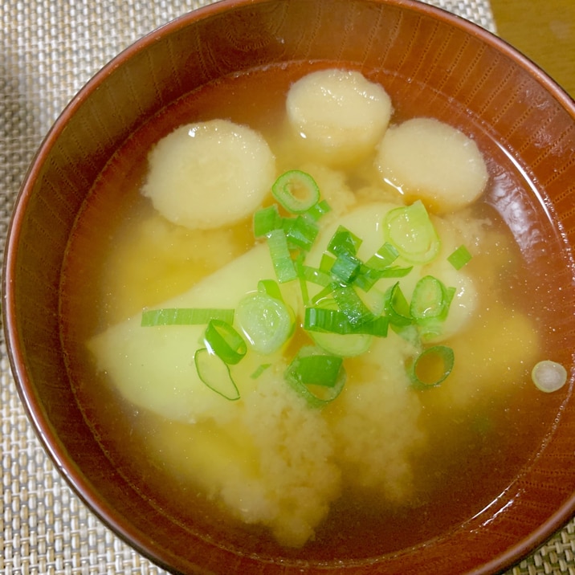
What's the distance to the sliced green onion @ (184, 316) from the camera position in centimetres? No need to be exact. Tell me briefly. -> Close to 16 centimetres.
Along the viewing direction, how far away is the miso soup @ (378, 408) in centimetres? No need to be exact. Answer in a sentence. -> The camera is 16 centimetres from the miso soup @ (378, 408).
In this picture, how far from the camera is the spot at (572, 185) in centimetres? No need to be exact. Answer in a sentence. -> It's about 17 centimetres away.
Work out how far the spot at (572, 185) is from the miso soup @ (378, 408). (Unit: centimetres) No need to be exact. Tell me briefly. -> Somewhere around 6 centimetres.
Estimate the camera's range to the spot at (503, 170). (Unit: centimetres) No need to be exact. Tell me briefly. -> Estimated at 18 centimetres.
